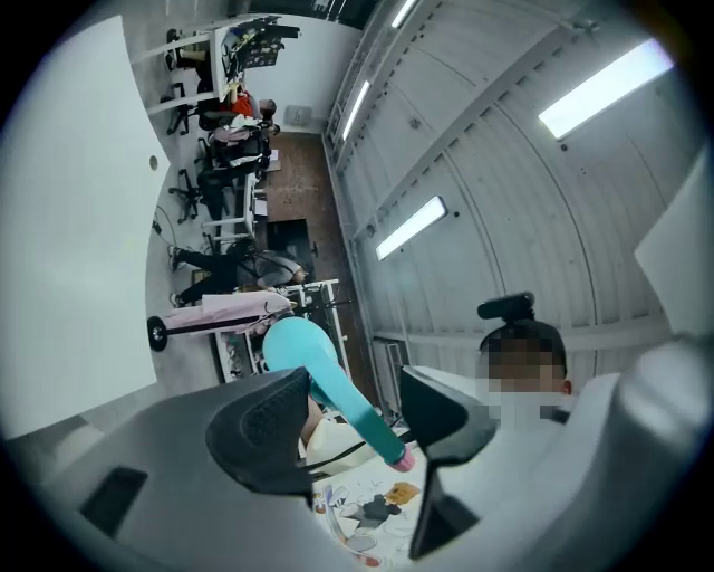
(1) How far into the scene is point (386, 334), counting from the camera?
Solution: 294.9 centimeters
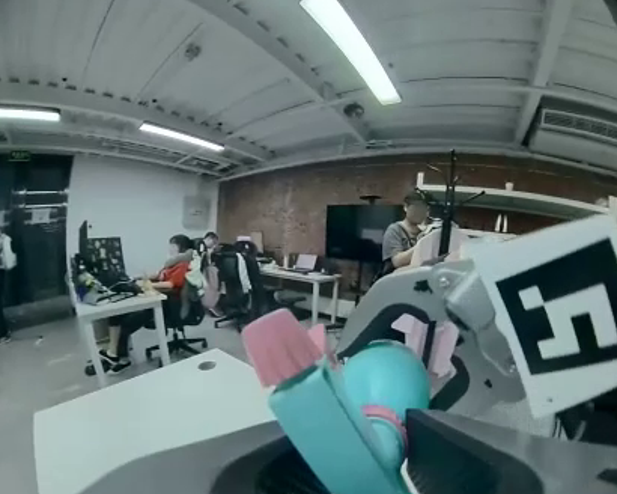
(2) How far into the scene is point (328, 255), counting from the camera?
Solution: 319.6 centimeters
